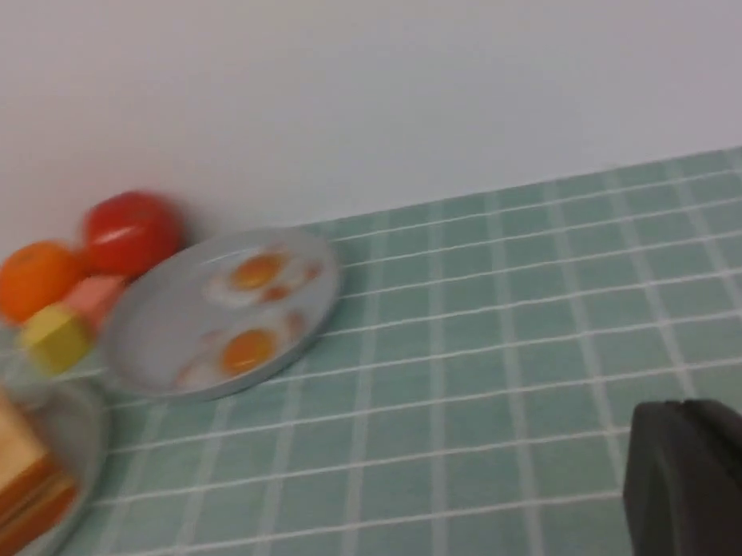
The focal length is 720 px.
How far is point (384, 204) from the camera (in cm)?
64.0
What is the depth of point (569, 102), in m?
0.578
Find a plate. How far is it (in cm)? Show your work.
Pixel: (180, 315)
Endpoints: (104, 359), (340, 273)
Span in pixels = √((340 − 104)² + (359 − 273)²) = 251 px
True span ≈ 18.5 cm
Depth = focal length × true span / span in pixels = 720 × 18.5 / 251 = 53.1 cm
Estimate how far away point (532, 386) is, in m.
0.443
